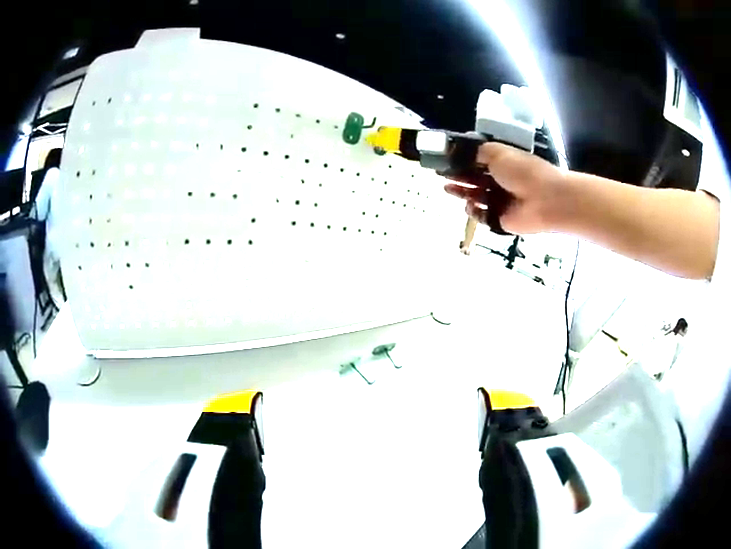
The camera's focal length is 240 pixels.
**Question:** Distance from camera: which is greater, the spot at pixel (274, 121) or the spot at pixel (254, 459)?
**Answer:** The spot at pixel (274, 121)

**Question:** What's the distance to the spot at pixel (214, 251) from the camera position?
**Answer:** 0.231m

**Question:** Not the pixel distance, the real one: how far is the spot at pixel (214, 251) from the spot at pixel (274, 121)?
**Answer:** 0.159m

